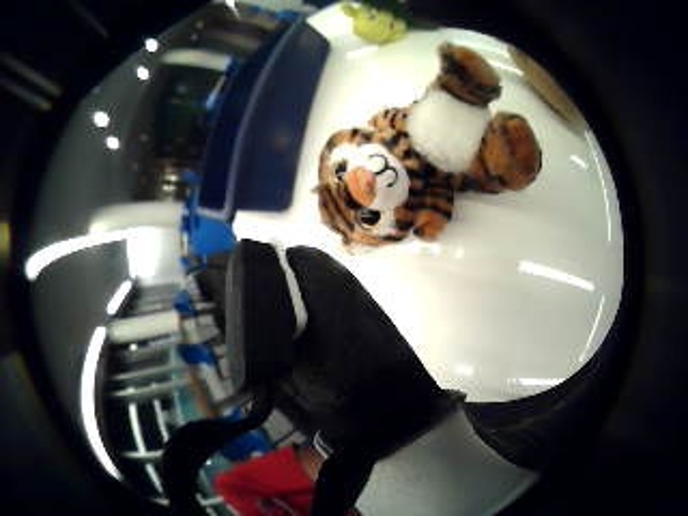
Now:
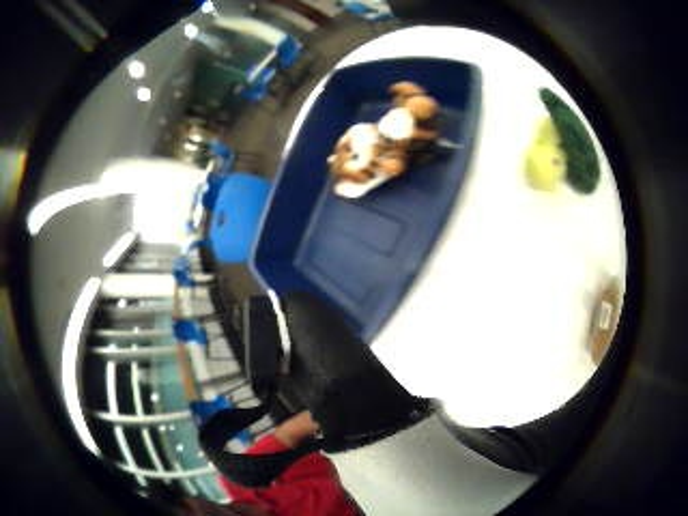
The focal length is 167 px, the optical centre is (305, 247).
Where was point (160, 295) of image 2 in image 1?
[167, 332]
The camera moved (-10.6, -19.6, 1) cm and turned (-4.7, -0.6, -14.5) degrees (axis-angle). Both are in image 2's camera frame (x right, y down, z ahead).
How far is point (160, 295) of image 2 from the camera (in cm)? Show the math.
Same point in image 1: (167, 332)
Lens distortion: too large to triangulate
Depth by eye ≈ 239.4 cm
